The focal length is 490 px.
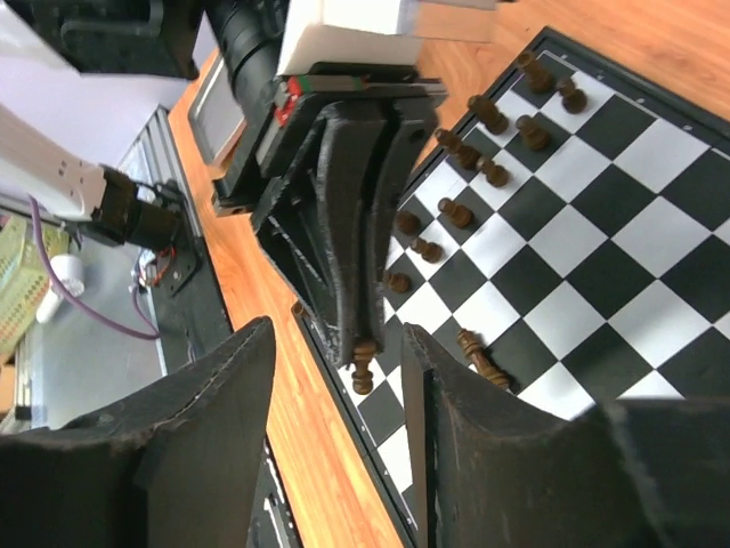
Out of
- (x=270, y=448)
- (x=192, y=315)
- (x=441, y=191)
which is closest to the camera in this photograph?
(x=441, y=191)

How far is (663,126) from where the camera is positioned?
295mm

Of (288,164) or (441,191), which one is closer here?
(288,164)

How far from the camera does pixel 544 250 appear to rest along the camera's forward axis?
1.050 feet

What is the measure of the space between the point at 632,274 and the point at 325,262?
0.181 metres

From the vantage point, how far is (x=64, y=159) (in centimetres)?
51.0

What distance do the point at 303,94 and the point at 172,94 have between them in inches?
31.48

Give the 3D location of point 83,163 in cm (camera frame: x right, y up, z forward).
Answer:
(-31.9, 12.5, 54.4)

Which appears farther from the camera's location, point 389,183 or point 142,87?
point 142,87

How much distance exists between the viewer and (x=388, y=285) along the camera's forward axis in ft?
1.293

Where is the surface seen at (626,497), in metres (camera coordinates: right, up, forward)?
(0.017, -0.015, 0.033)

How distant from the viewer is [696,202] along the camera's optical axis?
0.895ft

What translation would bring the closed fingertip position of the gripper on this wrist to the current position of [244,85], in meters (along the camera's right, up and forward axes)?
(-0.044, 0.100, 0.063)

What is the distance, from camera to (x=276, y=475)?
17.51 inches

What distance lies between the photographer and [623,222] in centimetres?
29.4

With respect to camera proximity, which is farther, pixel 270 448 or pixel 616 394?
pixel 270 448

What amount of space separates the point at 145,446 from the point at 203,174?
0.680 metres

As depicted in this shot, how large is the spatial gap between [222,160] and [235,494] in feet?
2.011

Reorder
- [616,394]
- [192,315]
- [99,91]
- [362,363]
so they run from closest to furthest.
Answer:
[362,363], [616,394], [192,315], [99,91]

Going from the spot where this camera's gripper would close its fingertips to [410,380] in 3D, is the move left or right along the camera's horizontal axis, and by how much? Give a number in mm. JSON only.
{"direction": "right", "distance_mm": 20}

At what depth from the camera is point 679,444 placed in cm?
3.3

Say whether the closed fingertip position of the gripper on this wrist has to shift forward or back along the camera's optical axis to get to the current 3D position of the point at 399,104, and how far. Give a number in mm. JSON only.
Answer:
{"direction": "forward", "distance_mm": 36}

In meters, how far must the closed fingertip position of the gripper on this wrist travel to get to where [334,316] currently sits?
0.086

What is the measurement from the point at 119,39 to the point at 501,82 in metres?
0.271

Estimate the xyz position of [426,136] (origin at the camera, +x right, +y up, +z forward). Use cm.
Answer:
(2.4, 5.5, 19.6)

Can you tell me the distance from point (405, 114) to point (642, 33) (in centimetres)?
25.9

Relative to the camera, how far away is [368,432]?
1.210 ft
